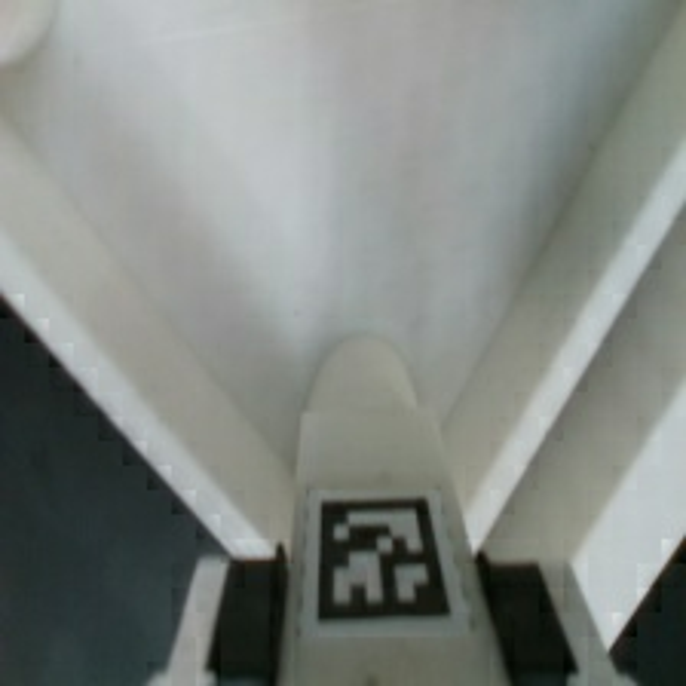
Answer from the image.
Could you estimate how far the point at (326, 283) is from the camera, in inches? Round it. 5
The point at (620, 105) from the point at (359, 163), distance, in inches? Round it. 3
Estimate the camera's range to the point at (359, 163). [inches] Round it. 5
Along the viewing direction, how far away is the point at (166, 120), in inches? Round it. 5
